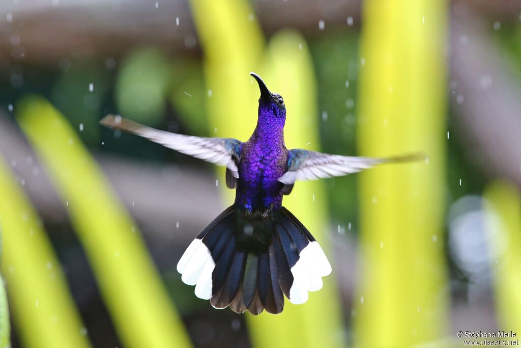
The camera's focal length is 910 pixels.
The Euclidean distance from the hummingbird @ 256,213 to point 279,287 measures 0.050 m.
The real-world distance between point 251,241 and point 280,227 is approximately 0.020 m.
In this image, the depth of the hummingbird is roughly 0.512 m.
